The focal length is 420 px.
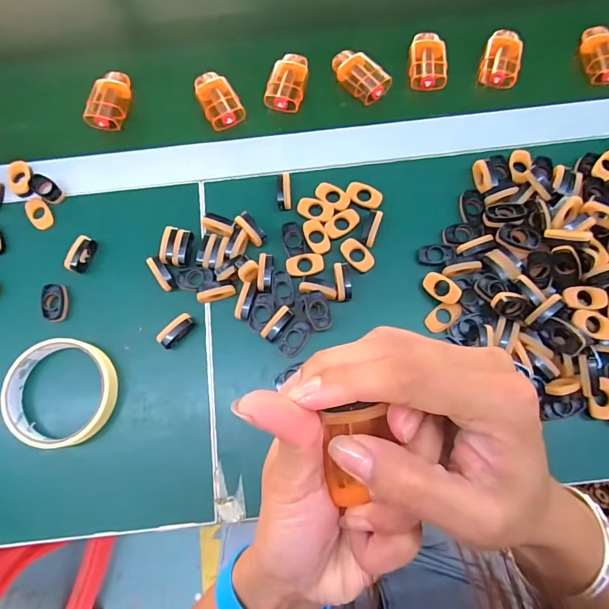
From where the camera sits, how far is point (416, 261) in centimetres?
37.3

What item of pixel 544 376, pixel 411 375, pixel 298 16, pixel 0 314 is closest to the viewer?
pixel 411 375

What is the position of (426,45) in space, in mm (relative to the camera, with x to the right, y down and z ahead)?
(123, -260, 424)

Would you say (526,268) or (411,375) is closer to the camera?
(411,375)

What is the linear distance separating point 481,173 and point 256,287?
8.90 inches

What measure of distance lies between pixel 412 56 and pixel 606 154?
0.666 feet

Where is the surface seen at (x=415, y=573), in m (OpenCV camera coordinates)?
(0.101, 0.244, 0.383)

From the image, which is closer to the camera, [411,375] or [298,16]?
[411,375]

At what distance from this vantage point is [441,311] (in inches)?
14.45

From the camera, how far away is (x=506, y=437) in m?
0.152

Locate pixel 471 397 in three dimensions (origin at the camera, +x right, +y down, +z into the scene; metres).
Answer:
(0.060, 0.034, 0.152)

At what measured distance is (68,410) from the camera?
356 millimetres

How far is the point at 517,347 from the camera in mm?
337

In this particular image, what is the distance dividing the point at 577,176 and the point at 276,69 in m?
0.301

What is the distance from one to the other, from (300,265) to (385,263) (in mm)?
74

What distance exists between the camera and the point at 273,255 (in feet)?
1.247

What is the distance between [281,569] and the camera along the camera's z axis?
175 mm

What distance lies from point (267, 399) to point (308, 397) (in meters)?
0.015

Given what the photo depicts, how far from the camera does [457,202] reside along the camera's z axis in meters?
0.383

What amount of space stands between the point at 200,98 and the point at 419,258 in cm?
26.6

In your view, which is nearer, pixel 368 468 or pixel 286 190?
pixel 368 468

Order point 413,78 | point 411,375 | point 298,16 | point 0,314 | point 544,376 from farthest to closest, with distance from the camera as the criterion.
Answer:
point 298,16
point 413,78
point 0,314
point 544,376
point 411,375

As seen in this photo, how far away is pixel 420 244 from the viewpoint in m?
0.373
